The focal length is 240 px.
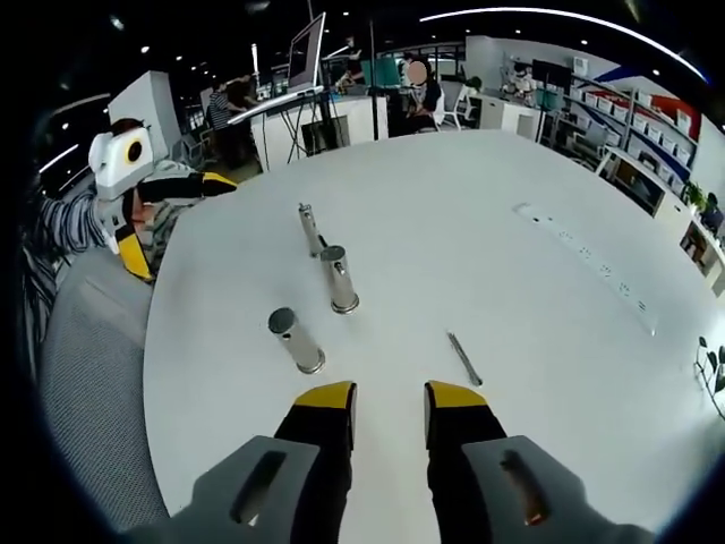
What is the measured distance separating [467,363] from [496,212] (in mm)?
246

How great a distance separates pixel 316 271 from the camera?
25.8 cm

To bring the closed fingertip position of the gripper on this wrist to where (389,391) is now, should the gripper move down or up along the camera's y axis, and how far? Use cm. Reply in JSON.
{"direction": "down", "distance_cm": 2.5}

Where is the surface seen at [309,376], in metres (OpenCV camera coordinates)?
(-0.055, 0.081, 0.178)

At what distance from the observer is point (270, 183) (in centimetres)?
44.9

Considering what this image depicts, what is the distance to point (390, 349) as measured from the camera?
192 mm

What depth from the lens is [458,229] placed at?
0.968ft

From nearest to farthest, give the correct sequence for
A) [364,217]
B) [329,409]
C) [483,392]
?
[329,409], [483,392], [364,217]

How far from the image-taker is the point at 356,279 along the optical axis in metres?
0.247

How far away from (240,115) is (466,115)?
352.3 centimetres

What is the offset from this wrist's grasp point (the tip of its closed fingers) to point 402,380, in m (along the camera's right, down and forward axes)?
(0.016, 0.018, 0.047)

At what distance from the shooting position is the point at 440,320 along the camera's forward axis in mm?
207

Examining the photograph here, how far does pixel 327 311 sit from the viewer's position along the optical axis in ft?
0.729

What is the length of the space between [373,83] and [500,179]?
1564 millimetres

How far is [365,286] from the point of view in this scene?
9.45 inches

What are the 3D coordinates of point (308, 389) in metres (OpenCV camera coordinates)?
(-0.054, 0.089, 0.171)

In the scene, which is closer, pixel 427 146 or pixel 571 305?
pixel 571 305

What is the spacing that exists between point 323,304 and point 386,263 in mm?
82

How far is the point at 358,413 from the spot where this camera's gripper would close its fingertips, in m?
0.053

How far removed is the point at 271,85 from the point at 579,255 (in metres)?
4.577

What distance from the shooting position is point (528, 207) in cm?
33.2

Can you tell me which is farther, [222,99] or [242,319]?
[222,99]

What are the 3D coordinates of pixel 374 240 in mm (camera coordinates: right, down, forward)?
(-3, -44, 287)

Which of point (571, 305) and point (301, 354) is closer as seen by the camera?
point (301, 354)

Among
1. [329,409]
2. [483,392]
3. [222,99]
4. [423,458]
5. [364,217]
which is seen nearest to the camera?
[329,409]

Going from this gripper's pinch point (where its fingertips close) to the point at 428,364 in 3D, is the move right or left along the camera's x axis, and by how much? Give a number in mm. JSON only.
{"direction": "right", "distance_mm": 37}

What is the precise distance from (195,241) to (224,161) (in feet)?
12.480
